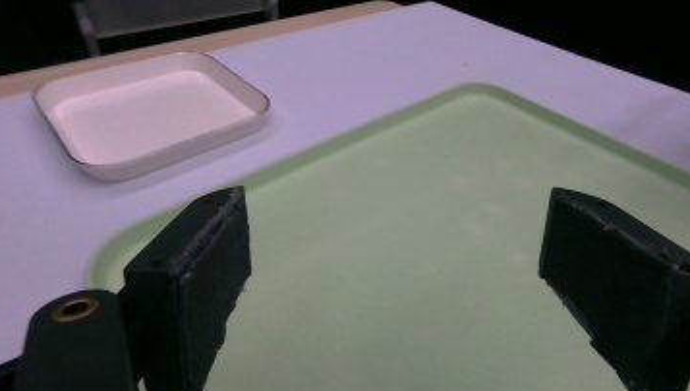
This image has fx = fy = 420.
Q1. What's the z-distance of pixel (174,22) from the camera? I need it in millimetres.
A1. 1703 millimetres

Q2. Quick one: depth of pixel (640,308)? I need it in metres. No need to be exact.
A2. 0.06 metres

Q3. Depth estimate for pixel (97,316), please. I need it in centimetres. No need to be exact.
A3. 6 centimetres

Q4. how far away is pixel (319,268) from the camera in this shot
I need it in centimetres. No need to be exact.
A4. 25 centimetres

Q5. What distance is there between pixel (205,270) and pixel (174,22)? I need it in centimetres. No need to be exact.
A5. 190 centimetres

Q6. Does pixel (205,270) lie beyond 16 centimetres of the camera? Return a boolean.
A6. False

